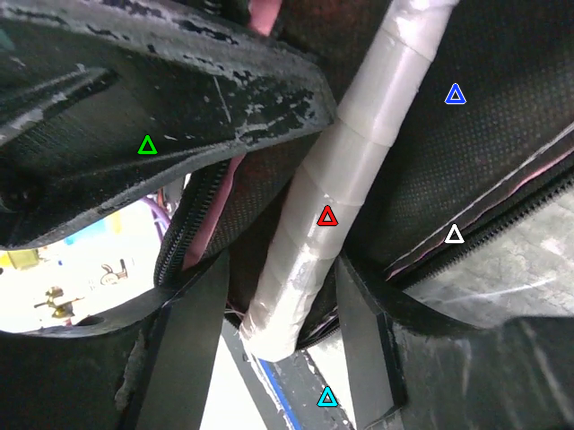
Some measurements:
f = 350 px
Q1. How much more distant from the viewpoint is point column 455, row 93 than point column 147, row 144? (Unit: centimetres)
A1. 2.9

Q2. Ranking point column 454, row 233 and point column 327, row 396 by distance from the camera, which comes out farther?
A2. point column 327, row 396

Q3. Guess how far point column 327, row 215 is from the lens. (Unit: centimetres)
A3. 11.5

